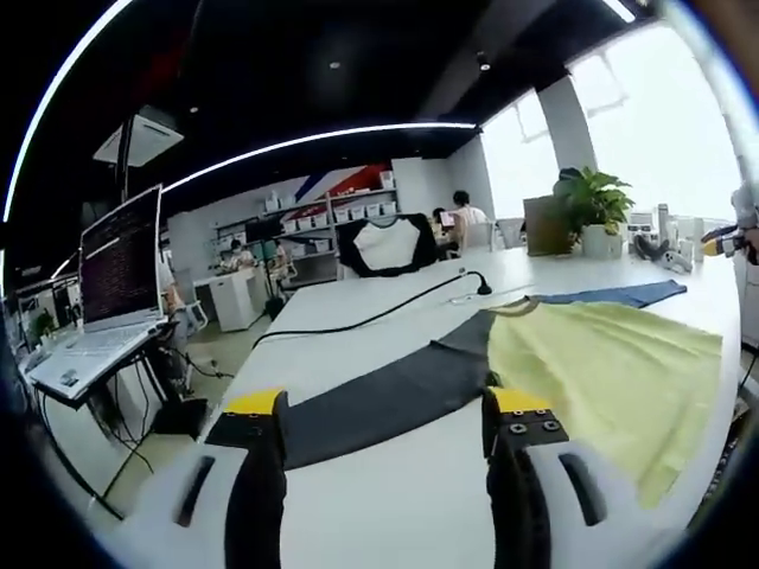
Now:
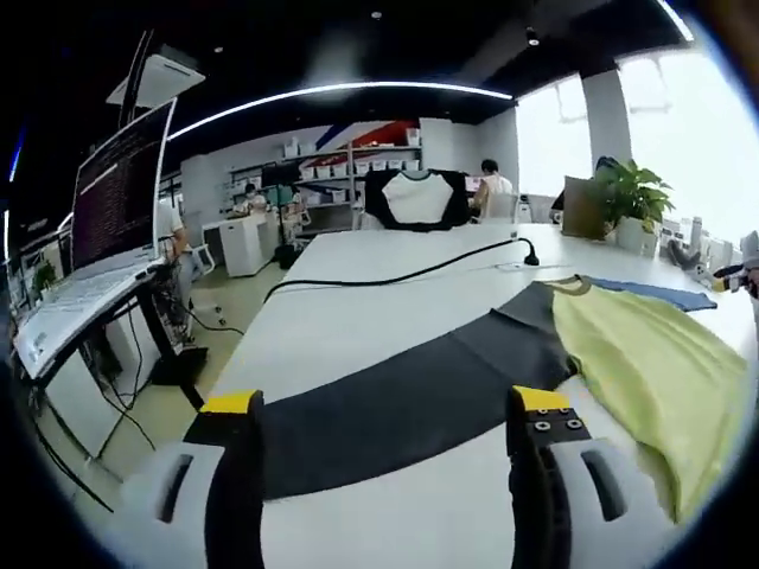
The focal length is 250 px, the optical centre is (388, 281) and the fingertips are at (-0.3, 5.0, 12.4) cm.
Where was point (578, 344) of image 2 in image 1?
[505, 361]
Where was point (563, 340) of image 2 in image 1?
[490, 360]
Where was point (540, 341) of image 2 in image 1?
[468, 363]
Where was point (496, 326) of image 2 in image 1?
[433, 355]
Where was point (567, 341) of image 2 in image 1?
[494, 361]
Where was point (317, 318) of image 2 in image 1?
[292, 360]
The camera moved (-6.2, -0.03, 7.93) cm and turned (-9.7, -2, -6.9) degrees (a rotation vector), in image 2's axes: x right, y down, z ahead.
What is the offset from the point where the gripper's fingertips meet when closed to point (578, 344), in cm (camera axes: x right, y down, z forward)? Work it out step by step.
In image 1: (505, 361)
Lens distortion: too large to triangulate
Depth ≈ 20.6 cm
Right of the camera ≈ 20.6 cm
Down from the camera ≈ 6.8 cm
Offset = (right, down, depth) - fingertips = (20.6, 6.8, 20.6) - (-0.3, 5.0, 12.4) = (20.9, 1.8, 8.2) cm
Between the fingers? no
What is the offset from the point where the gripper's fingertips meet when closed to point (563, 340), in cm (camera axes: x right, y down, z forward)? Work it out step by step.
In image 1: (490, 360)
Lens distortion: too large to triangulate
Depth ≈ 22.1 cm
Right of the camera ≈ 19.5 cm
Down from the camera ≈ 6.6 cm
Offset = (right, down, depth) - fingertips = (19.5, 6.6, 22.1) - (-0.3, 5.0, 12.4) = (19.8, 1.6, 9.7) cm
Between the fingers? no
